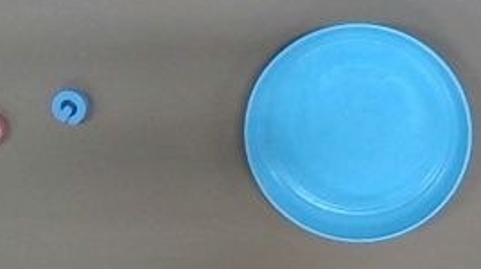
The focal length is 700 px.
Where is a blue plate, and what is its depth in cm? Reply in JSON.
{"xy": [358, 126], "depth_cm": 62.4}
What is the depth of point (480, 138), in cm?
62.4
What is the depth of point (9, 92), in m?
0.643
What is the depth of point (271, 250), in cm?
65.5
